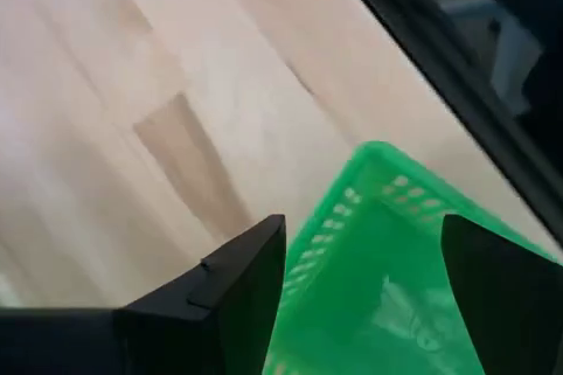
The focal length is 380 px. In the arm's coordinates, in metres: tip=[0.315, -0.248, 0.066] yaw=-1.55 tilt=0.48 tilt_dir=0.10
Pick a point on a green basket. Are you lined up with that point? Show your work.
Green basket: pixel (386, 270)
Where the gripper would land: (363, 227)
Error right in the picture ≈ 0.011 m
Error up in the picture ≈ -0.021 m
Picture right, in the arm's axes = (cos(yaw), sin(yaw)) = (cos(-1.55), sin(-1.55)) = (0.021, -1.000)
Picture up, in the arm's axes = (-sin(yaw), cos(yaw)) = (1.000, 0.021)
Move = error right × picture right + error up × picture up = 0.011 × (0.021, -1.000) + (-0.021) × (1.000, 0.021) = (-0.021, -0.011) m
Target = tip + move = (0.315, -0.248) + (-0.021, -0.011) = (0.294, -0.259) m
Distance to move = √((-0.021)² + (-0.011)²) = 0.024 m
Lined up (within 0.02 m)? 0.024 ≥ 0.02, so no
